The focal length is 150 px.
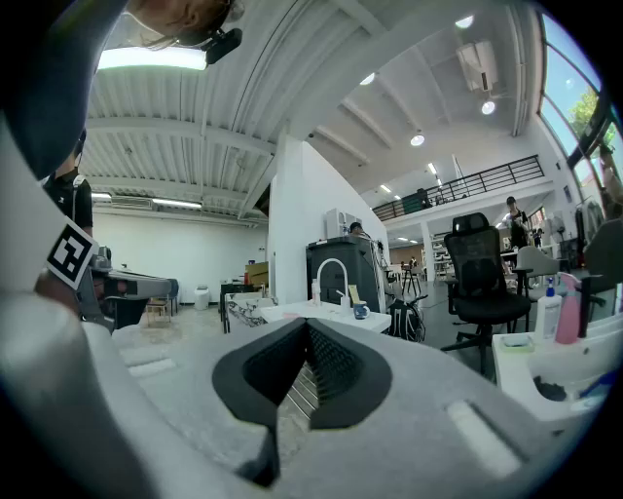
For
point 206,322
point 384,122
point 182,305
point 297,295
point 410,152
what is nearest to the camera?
point 297,295

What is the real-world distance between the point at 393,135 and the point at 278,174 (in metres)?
6.14

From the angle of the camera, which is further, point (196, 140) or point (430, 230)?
point (430, 230)

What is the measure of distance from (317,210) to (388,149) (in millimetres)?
5598

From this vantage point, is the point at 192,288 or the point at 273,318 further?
the point at 192,288

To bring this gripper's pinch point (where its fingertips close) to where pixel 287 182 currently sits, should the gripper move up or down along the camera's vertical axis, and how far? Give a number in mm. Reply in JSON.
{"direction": "up", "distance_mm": 712}

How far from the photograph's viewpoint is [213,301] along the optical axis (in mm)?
3672

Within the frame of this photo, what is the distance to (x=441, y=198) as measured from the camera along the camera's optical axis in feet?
14.17

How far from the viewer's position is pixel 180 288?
3.25 m

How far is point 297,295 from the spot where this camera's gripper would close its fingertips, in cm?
126.9

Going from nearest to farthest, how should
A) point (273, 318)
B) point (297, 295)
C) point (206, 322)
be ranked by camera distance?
point (273, 318) < point (297, 295) < point (206, 322)

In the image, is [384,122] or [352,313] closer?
[352,313]

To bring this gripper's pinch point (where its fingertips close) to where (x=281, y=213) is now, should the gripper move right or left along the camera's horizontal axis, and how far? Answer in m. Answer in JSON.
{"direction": "left", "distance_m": 0.256}

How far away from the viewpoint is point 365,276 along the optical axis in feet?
3.86

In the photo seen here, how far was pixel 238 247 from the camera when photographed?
4.38 meters

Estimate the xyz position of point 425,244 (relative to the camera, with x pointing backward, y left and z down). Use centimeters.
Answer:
(-464.0, -435.0, -9.9)

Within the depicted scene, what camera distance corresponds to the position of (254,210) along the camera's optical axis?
3.65m

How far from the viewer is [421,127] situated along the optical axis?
3.89m

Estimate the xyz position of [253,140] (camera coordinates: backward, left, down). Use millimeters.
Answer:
(-1725, 768, -1475)

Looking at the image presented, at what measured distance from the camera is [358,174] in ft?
21.45

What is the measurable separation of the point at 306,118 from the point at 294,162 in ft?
1.72

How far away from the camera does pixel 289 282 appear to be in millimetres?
1299

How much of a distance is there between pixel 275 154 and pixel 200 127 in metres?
1.09

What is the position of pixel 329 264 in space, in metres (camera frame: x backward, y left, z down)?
(-1.275, -0.181, 0.156)

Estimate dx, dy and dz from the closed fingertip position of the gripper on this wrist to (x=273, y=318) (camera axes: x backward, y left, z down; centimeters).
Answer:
(-70.0, 20.4, 36.8)

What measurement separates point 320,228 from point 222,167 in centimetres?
214.1

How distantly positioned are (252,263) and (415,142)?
20.595ft
